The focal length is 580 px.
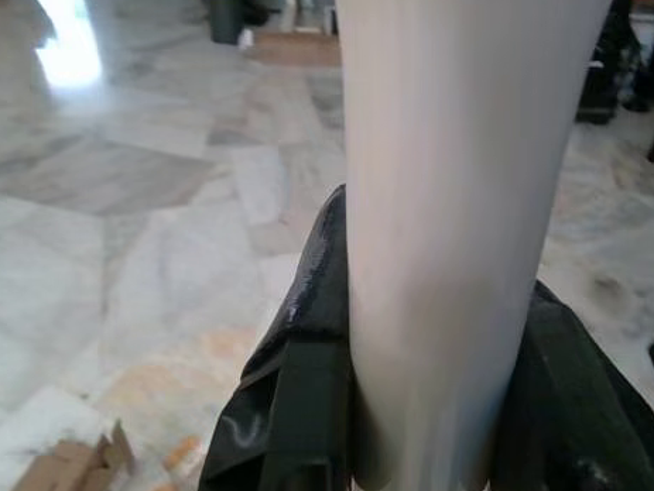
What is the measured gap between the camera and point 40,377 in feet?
3.207

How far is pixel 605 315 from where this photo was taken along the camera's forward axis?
107.0cm

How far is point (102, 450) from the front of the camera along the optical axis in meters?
0.785

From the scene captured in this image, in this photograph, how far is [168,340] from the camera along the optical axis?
1036 mm

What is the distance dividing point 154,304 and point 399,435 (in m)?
1.085

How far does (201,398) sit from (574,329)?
36.88 inches

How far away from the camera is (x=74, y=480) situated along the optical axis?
800mm

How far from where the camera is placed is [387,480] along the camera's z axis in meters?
0.079

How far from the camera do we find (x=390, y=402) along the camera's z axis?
69 mm

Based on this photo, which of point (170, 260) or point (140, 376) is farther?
point (170, 260)

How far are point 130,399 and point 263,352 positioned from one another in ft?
3.115

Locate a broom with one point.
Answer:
(455,198)

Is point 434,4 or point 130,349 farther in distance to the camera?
point 130,349

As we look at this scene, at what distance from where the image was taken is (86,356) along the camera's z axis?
100.9 cm

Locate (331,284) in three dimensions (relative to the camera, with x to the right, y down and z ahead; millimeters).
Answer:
(1, 5, 76)

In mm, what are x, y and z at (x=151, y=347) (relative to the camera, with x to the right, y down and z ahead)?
(-305, 180, 1022)

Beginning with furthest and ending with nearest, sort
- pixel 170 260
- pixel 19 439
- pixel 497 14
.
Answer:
pixel 170 260
pixel 19 439
pixel 497 14

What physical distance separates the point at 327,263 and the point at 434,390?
2.3cm
